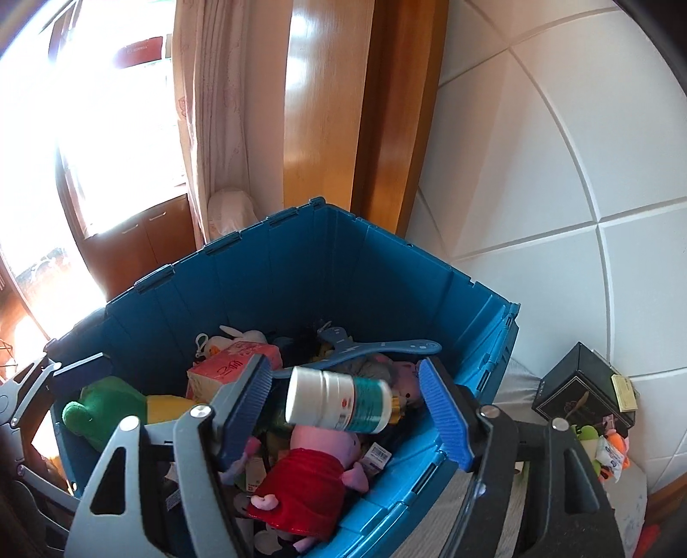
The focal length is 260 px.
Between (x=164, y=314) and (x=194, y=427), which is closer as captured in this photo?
(x=194, y=427)

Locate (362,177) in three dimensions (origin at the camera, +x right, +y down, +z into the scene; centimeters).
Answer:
(4.7, -28.4, 61.6)

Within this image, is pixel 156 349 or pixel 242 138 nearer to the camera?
pixel 156 349

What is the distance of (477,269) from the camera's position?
634 mm

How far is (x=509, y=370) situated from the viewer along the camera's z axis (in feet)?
1.959

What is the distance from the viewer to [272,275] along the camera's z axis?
0.465 metres

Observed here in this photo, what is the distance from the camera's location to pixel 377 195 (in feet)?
2.083

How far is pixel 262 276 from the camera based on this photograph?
44.9 centimetres

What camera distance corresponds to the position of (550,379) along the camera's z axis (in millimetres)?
506

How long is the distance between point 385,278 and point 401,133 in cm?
33.1

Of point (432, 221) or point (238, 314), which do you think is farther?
point (432, 221)

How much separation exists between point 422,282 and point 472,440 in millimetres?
374

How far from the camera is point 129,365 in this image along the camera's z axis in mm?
291

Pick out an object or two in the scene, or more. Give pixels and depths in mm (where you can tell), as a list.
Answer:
- red dress [317,468]: 242 mm
- blue hanger [378,348]
- green plush [102,407]
- pink tissue pack [232,365]: 317 mm
- black box [579,391]
- white panelled wall [558,171]

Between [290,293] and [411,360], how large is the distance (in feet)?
0.900

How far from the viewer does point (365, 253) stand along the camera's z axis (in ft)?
1.586

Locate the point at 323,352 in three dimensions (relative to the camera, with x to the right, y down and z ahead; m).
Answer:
(-0.037, 0.119, 0.500)

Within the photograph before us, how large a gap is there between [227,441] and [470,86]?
69.4 centimetres
